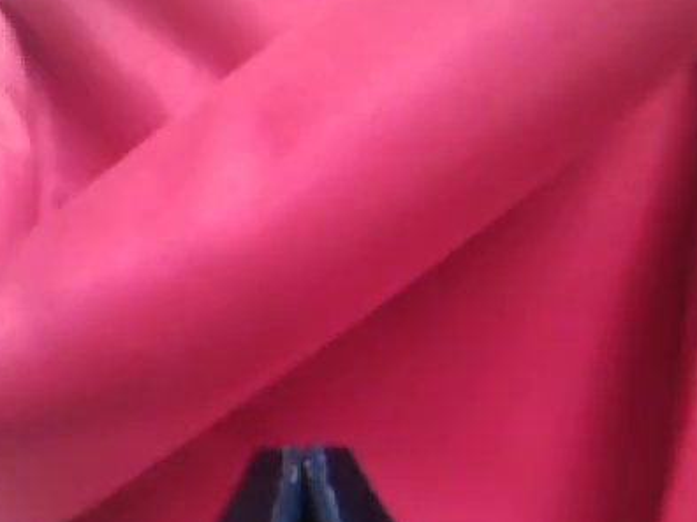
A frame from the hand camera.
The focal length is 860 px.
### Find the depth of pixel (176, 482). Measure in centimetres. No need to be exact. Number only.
23

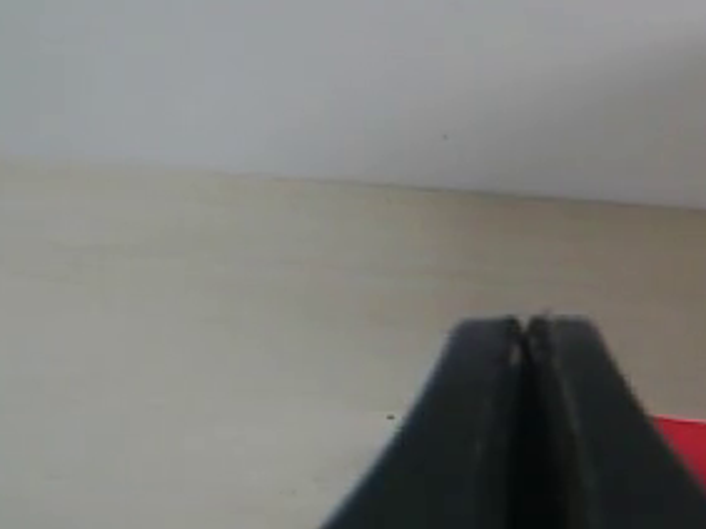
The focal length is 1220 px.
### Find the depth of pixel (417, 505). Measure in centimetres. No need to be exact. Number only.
8

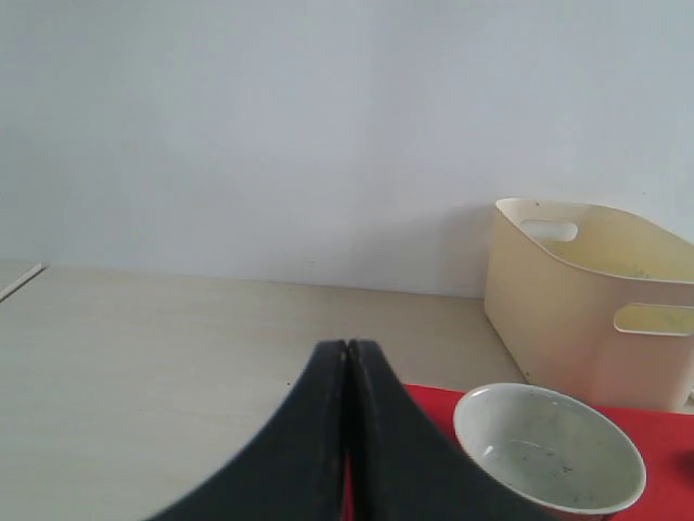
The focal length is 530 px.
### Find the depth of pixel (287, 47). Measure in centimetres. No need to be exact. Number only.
61

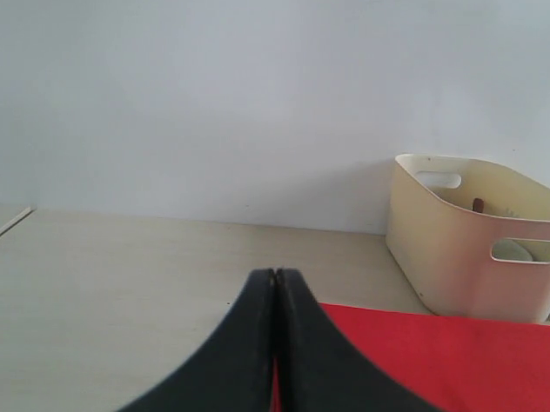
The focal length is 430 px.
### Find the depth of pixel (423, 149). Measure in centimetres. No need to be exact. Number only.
67

